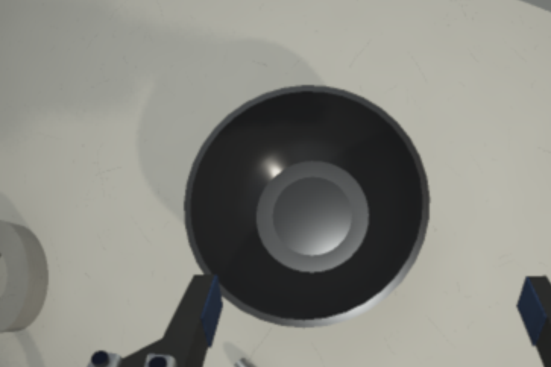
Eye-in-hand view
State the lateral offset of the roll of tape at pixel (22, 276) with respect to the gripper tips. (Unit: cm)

18.3 cm left

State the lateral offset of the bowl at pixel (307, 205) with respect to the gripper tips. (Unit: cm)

2.6 cm left

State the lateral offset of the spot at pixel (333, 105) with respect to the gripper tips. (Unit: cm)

1.3 cm left

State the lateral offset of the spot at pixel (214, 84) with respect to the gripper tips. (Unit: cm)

7.9 cm left

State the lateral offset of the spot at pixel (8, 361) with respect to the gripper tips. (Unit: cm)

21.2 cm left

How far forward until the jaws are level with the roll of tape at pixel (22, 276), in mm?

60 mm

